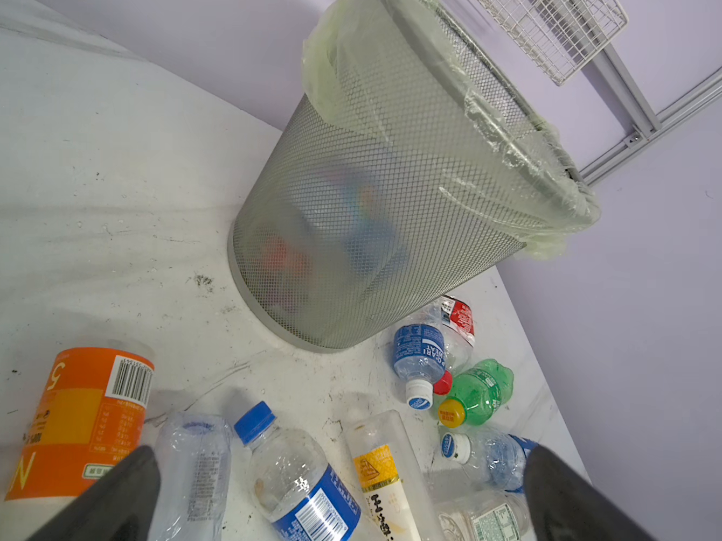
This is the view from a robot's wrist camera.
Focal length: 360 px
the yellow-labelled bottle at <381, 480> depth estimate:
13.2 inches
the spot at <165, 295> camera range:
13.0 inches
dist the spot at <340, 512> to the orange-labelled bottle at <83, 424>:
7.2 inches
